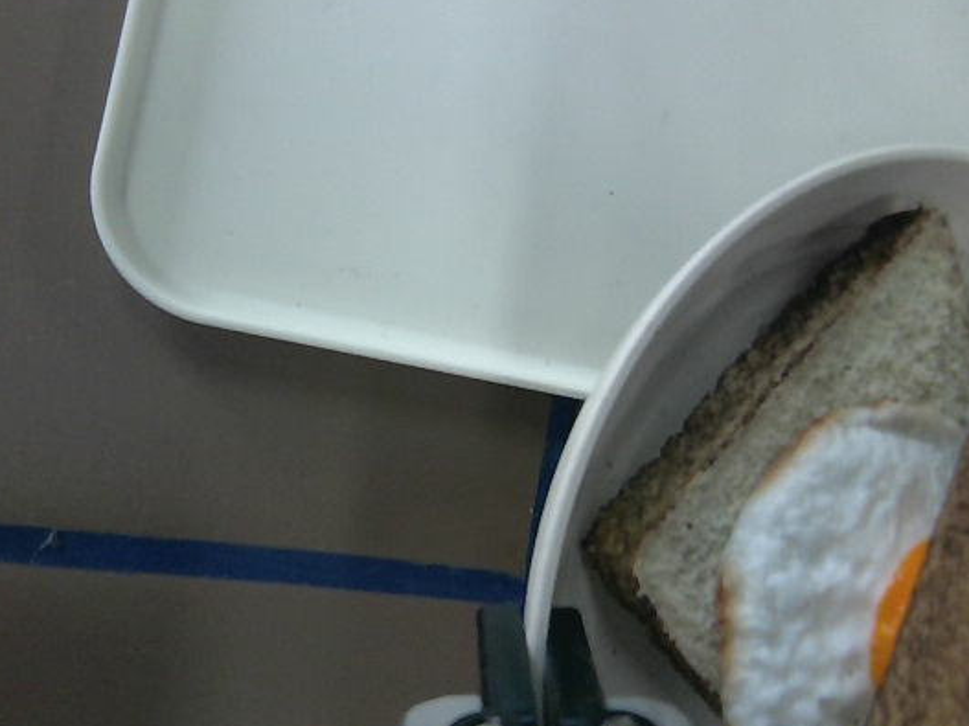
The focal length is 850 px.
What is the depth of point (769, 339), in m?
0.170
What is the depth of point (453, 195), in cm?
25.1
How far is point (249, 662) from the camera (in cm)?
23.9
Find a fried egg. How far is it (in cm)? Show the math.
Position in the image: (839, 594)
Endpoints: (730, 539), (909, 600)
Span in the image = √((909 − 730)² + (600 − 539)²) = 189 px
Real span ≈ 3.3 cm
Depth = focal length × real span / span in the image = 850 × 3.3 / 189 = 14.8 cm
